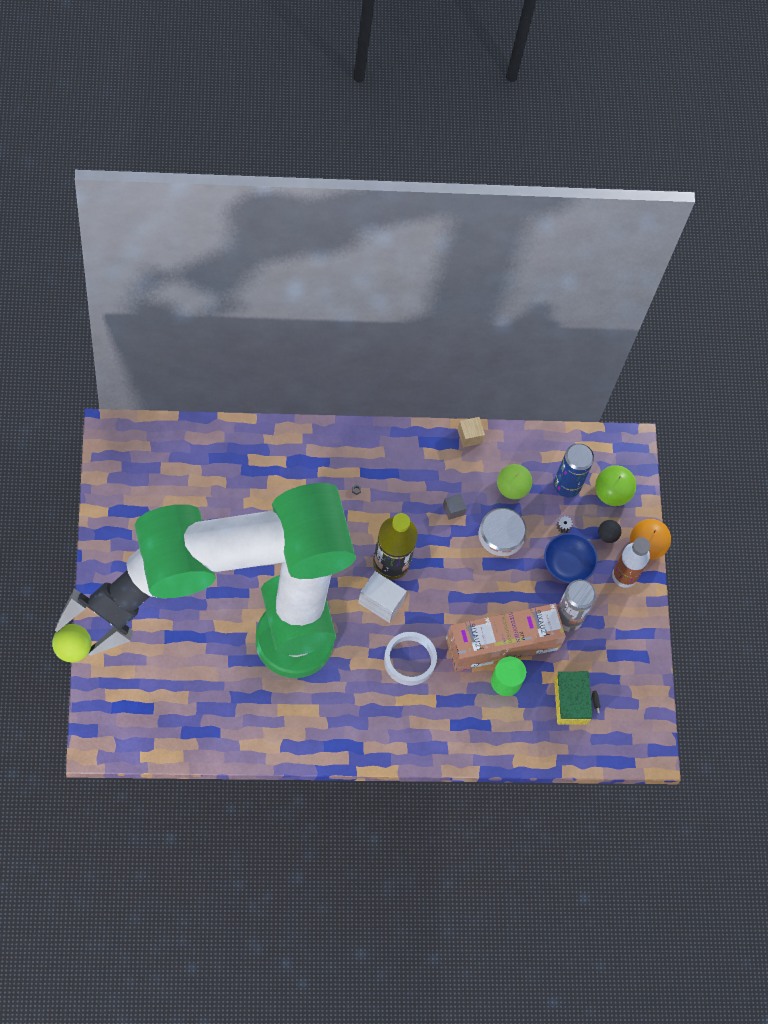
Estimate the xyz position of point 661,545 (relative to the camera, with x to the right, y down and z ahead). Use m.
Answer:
(0.503, 0.061, 3.587)

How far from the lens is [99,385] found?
164.11 inches

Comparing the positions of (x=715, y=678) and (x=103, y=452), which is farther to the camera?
(x=715, y=678)

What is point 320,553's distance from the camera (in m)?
2.974

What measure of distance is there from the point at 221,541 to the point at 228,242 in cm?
79.5

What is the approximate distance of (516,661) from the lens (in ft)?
11.419

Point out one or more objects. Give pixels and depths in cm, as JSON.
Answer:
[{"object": "block", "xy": [471, 432], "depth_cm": 366.6}]

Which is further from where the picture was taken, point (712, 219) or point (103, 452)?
point (712, 219)

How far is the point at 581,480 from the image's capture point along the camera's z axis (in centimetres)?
360.3

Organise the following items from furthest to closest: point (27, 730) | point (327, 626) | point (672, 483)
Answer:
point (672, 483)
point (27, 730)
point (327, 626)

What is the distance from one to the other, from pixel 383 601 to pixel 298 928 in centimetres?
91.4

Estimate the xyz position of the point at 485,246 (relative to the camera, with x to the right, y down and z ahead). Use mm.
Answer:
(187, -490, 3653)

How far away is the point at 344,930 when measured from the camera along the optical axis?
4.070 metres

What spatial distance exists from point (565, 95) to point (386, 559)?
1850 millimetres

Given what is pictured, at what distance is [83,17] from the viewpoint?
15.988ft

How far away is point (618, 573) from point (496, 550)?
0.224 metres

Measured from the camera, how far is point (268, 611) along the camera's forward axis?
3.366 meters

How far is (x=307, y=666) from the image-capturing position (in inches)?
136.52
